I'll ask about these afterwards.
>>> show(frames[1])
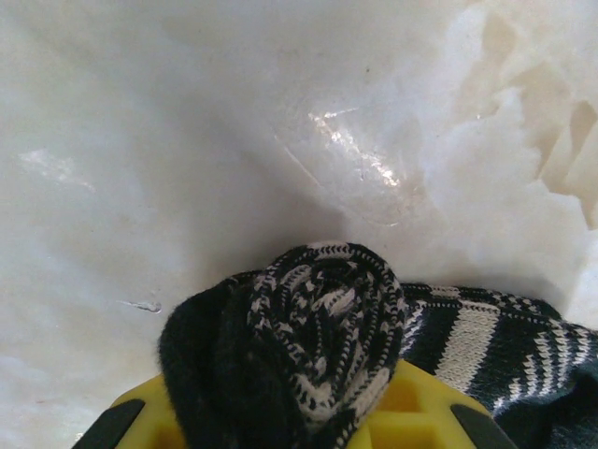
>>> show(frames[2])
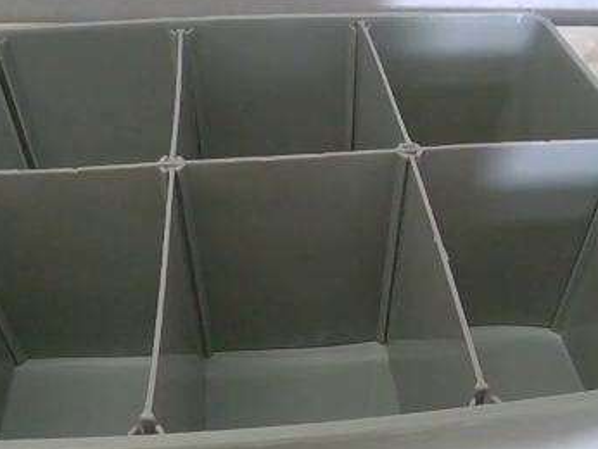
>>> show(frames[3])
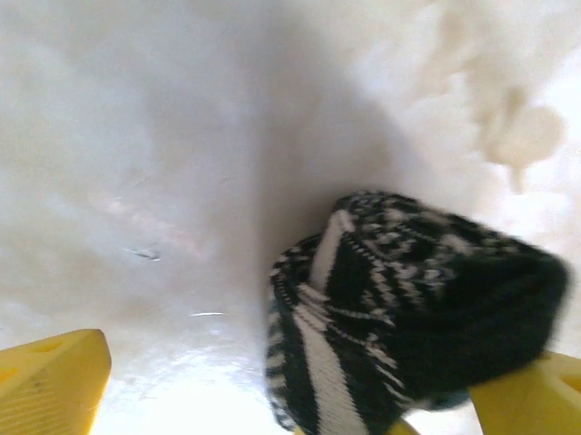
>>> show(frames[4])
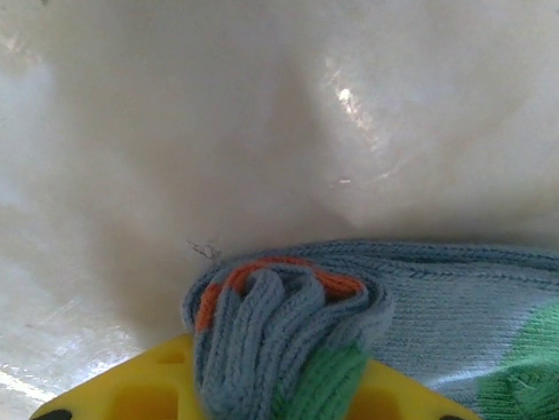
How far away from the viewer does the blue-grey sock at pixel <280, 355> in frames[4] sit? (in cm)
Roughly 7.4 cm from the viewpoint.

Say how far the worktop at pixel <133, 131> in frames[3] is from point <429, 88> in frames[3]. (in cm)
8.0 cm or so.

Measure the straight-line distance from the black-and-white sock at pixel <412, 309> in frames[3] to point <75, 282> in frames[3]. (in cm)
About 8.9 cm.

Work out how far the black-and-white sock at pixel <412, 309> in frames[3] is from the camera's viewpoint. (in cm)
It's about 7.5 cm away.

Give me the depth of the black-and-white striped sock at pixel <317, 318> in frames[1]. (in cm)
7.3 cm, roughly.

